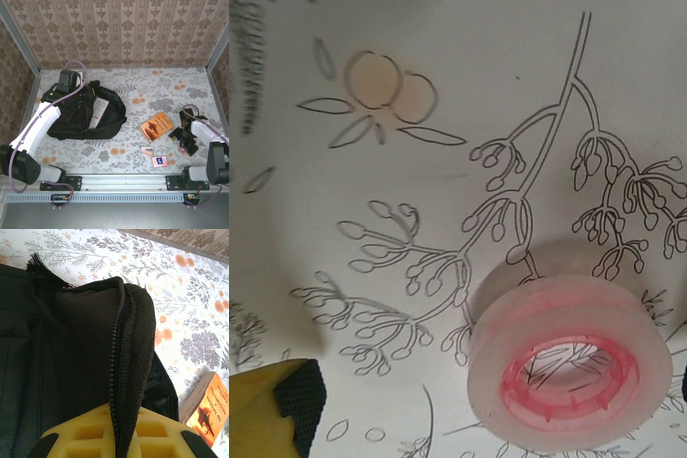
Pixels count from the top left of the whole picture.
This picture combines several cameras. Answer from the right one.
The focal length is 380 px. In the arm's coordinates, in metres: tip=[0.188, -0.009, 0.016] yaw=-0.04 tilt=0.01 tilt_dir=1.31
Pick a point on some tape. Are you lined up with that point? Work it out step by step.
Tape: pixel (574, 310)
Going straight down, the gripper lands at: (503, 374)
Offset right in the image ≈ 0.016 m
Offset up in the image ≈ 0.021 m
Image right, in the arm's axes = (cos(yaw), sin(yaw)) = (cos(-0.04), sin(-0.04)) = (0.999, -0.040)
Image up, in the arm's axes = (-sin(yaw), cos(yaw)) = (0.040, 0.999)
Move = offset right × image right + offset up × image up = 0.016 × (0.999, -0.040) + 0.021 × (0.040, 0.999) = (0.017, 0.020) m
Target = tip + move = (0.188, -0.009) + (0.017, 0.020) = (0.205, 0.011) m
Length of the move = √(0.017² + 0.020²) = 0.026 m
Lined up (within 0.02 m)? 0.026 ≥ 0.02, so no
